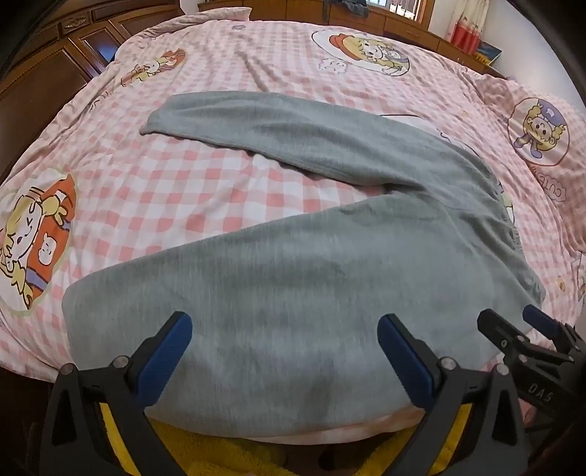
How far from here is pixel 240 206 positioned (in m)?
0.21

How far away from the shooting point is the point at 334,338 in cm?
15.6

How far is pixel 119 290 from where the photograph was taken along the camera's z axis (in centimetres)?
15.3

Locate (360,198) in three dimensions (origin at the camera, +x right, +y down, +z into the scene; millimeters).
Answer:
(82, -56, 227)

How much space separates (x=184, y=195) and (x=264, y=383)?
0.19 metres

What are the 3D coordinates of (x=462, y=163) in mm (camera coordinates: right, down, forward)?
(298, -145, 264)

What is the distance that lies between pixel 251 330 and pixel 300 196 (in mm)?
135

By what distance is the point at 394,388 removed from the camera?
0.458 feet

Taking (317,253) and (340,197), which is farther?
(340,197)

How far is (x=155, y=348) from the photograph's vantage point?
3.00 inches

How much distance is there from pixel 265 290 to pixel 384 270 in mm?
102

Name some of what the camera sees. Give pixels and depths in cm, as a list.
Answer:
- bed (204,190): 21.9 cm
- gray pants (293,226): 18.9 cm

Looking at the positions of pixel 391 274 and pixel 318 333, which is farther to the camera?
pixel 391 274

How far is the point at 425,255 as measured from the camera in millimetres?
189

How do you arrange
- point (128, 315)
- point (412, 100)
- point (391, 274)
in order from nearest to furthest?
point (128, 315), point (391, 274), point (412, 100)

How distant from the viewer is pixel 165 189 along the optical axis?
0.22m

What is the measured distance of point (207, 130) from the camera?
27.1cm

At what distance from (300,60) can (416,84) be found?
371 millimetres
